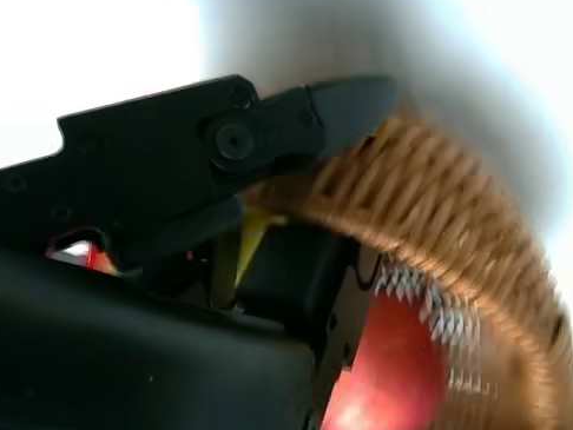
Work out how far point (267, 235) is from the camera's viewpoint. -> about 11.7cm
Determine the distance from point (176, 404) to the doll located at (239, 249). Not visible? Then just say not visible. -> not visible
